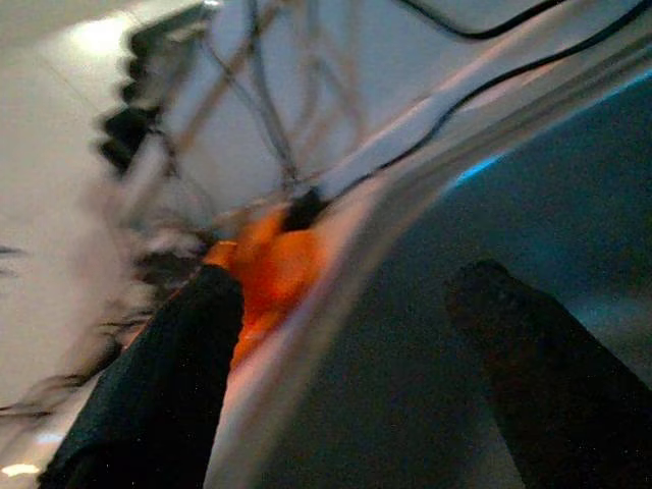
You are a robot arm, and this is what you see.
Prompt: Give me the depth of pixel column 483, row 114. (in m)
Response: About 0.325 m.

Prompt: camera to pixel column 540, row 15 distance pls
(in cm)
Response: About 29.8 cm.

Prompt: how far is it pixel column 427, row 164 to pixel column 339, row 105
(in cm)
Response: About 12.9 cm.

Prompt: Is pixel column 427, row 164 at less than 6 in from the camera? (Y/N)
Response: N.

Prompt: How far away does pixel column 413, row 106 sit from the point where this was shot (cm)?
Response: About 38.8 cm.

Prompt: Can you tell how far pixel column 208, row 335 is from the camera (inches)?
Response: About 3.1 in.

